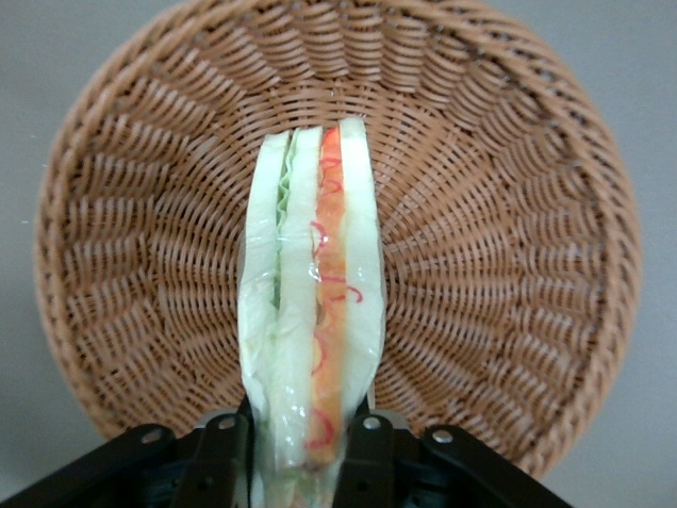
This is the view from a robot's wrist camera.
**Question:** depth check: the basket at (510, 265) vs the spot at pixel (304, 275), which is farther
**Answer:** The basket at (510, 265) is farther.

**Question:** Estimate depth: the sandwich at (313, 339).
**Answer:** About 13.5 cm.

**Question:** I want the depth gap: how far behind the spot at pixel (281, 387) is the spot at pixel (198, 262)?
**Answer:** About 11.5 cm.

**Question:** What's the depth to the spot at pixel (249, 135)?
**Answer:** 22.9 cm from the camera.

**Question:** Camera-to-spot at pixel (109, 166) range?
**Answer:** That's 20.8 cm.

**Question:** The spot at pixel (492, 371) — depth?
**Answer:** 24.4 cm from the camera.

